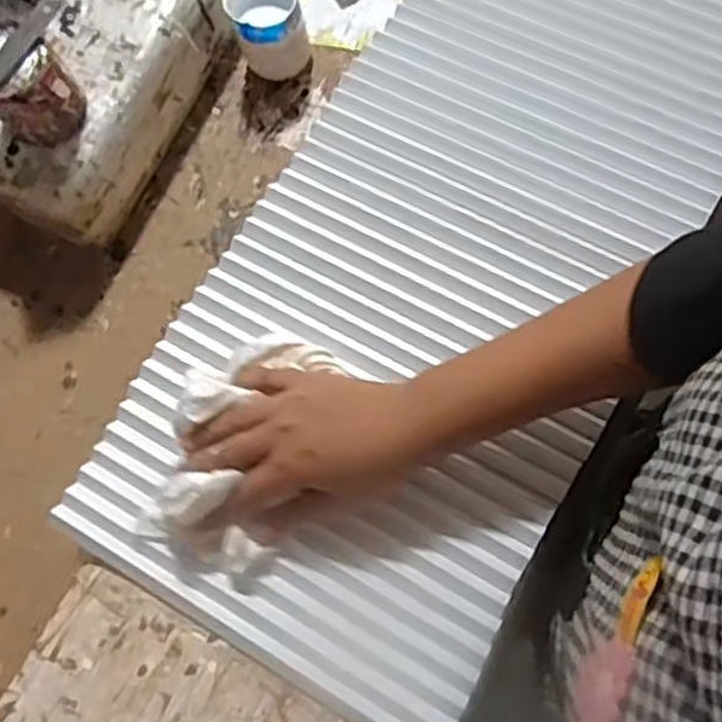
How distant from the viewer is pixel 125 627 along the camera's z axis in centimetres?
55.1

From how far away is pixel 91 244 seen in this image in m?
0.718

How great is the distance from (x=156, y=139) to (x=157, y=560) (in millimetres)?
349

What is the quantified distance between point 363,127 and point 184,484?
0.285 m

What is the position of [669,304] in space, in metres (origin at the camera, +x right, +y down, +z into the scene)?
(0.159, -0.029, 0.418)

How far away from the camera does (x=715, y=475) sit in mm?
293

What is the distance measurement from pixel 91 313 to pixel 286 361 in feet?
0.772

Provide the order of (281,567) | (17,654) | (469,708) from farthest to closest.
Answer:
1. (17,654)
2. (281,567)
3. (469,708)

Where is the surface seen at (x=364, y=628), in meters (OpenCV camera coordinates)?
(0.004, 0.162, 0.528)

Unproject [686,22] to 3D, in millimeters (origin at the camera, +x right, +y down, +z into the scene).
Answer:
(245, -255, 599)

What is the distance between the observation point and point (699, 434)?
1.075 ft

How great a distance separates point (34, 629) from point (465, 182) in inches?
17.73

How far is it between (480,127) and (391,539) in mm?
296

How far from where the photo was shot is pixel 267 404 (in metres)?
0.525

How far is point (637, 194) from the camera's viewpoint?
56.6 centimetres

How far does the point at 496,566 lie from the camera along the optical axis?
20.37 inches

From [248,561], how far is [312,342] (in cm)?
14.7

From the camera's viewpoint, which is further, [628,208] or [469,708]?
[628,208]

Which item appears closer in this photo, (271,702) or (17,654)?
(271,702)

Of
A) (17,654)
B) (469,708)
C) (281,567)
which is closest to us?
(469,708)

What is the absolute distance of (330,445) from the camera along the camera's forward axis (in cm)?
50.1

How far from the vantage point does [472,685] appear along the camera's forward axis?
0.504m
